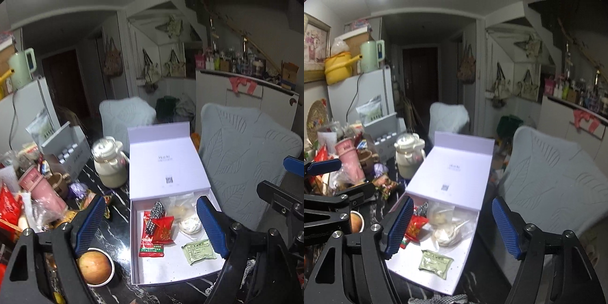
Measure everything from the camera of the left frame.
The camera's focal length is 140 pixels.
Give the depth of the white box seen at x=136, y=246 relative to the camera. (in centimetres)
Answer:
29.2
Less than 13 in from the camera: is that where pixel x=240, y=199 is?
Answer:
no
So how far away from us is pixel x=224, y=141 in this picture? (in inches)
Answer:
20.6
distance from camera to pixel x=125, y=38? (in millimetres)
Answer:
1386
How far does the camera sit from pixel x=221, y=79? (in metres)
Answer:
1.224
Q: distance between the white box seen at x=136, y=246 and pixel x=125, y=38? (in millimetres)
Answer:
2032
